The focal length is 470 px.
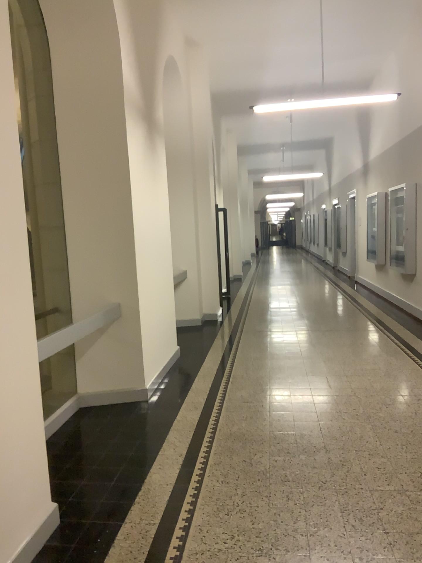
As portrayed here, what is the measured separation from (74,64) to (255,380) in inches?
136

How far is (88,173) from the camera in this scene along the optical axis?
14.0 feet

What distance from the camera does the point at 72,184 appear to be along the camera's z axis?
4.27 m

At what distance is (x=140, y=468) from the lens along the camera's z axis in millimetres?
3178

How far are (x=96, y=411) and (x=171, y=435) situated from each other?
87 cm

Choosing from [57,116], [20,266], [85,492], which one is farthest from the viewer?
[57,116]

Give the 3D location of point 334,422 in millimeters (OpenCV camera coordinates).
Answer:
(994, 1177, 3764)

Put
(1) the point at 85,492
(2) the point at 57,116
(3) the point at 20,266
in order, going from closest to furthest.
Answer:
1. (3) the point at 20,266
2. (1) the point at 85,492
3. (2) the point at 57,116

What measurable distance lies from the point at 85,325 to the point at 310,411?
201 centimetres

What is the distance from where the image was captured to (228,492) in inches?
111

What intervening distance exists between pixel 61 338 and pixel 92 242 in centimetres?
121

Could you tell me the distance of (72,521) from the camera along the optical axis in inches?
103

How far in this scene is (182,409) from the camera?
13.8ft

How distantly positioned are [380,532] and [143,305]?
9.66ft

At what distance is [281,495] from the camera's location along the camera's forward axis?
2.78 meters

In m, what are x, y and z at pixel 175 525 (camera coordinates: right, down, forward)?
(-0.18, 1.35, 2.54)

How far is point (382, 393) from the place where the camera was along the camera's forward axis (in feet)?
14.1

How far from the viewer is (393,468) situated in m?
3.03

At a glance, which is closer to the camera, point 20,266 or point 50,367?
point 20,266

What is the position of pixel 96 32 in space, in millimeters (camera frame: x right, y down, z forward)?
(-996, -2128, 4125)

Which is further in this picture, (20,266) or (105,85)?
(105,85)

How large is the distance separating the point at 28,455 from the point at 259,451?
1628mm
